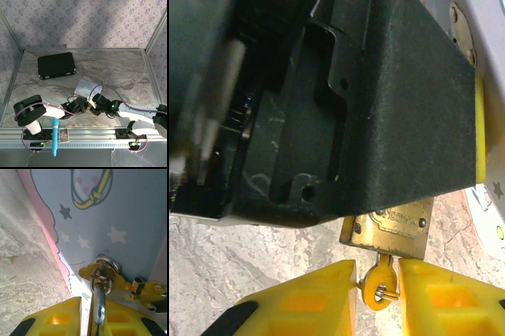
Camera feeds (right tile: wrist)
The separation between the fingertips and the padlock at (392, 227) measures 2cm.
